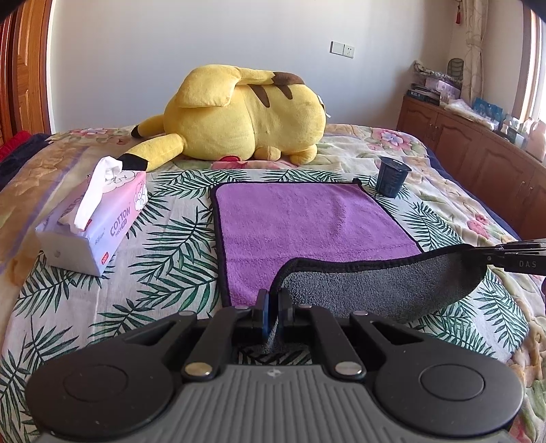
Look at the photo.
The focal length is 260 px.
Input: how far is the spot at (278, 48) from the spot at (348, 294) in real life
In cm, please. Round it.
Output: Approximately 157 cm
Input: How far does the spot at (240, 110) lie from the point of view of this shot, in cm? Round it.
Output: Approximately 50 cm
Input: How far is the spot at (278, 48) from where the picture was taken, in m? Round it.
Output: Approximately 1.22 m
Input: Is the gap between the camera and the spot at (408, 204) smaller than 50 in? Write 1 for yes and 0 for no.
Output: 1
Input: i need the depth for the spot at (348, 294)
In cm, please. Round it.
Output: Approximately 18 cm
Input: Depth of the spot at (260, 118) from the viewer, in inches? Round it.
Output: Approximately 21 in
